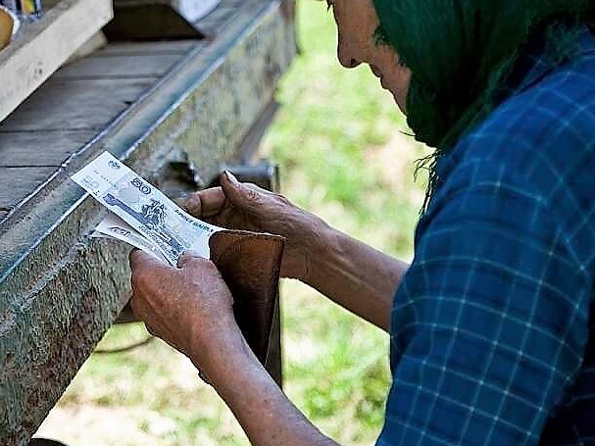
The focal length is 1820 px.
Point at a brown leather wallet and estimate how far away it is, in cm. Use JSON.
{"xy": [251, 281], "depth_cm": 157.1}
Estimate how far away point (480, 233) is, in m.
1.317
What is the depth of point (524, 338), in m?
1.322
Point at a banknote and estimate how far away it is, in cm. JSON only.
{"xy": [144, 209], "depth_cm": 162.5}
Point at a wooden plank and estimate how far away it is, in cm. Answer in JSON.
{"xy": [28, 61], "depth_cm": 177.2}
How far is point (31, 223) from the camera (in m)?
1.552
